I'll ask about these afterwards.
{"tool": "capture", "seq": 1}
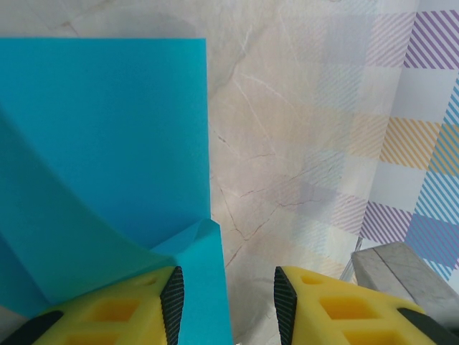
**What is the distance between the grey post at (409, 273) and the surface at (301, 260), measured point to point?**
14 centimetres

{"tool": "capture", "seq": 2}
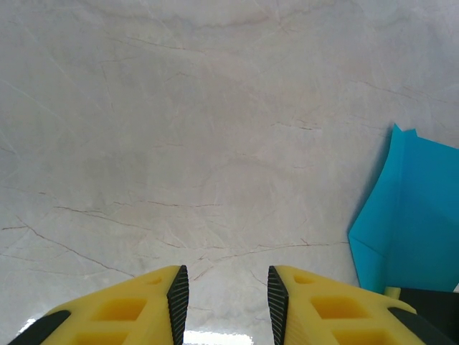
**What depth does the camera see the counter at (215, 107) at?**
17 centimetres

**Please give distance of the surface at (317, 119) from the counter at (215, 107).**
7 centimetres

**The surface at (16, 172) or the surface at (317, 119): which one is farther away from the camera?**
The surface at (317, 119)

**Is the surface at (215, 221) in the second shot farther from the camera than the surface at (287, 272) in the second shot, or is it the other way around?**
The surface at (215, 221) in the second shot

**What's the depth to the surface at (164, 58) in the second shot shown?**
16 centimetres

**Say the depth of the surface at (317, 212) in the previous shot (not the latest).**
24 centimetres

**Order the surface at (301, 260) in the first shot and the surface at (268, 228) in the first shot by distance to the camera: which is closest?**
The surface at (268, 228) in the first shot

